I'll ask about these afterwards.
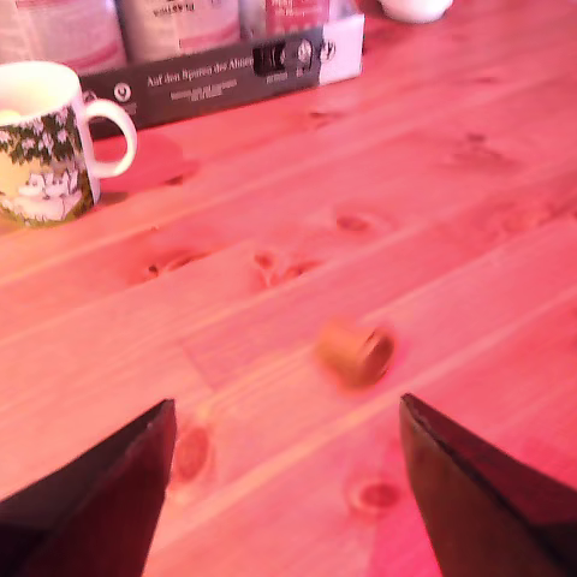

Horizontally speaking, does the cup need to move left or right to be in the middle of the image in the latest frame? Right
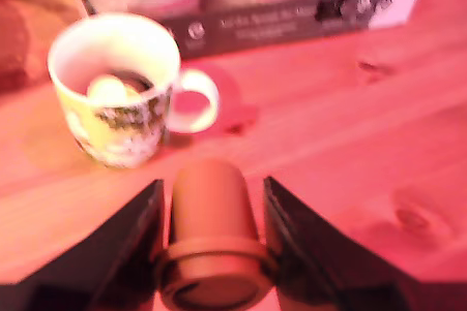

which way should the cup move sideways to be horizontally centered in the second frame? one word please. Right
